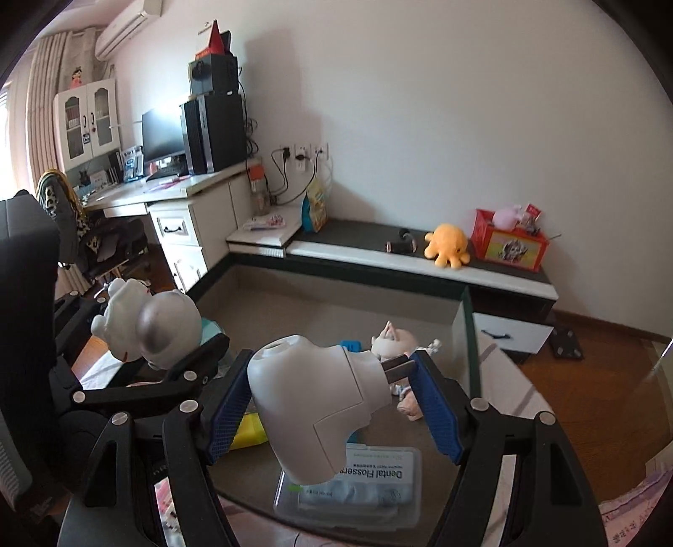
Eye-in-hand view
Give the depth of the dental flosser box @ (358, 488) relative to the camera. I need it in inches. 4.8 inches.
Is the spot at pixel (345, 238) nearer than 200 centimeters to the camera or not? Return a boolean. True
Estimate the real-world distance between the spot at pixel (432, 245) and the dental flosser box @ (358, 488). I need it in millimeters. 957 millimeters.
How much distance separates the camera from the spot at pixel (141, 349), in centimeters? 11.6 centimeters.
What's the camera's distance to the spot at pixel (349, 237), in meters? 1.109 meters.
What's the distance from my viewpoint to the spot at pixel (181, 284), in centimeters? 115.7 centimeters.
